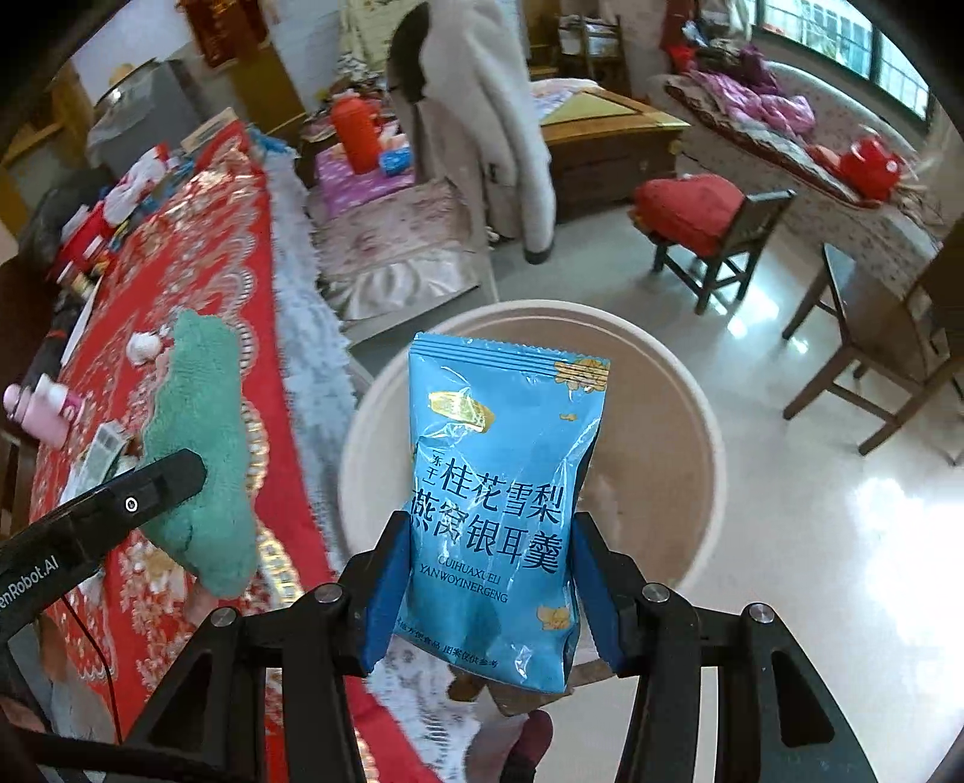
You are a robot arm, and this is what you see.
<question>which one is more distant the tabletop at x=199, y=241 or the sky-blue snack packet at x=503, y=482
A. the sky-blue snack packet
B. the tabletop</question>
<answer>B. the tabletop</answer>
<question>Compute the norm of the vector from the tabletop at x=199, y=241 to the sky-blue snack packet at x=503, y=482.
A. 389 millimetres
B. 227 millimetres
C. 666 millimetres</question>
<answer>C. 666 millimetres</answer>
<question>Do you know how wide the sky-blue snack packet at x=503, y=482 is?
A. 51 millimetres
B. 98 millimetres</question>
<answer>A. 51 millimetres</answer>
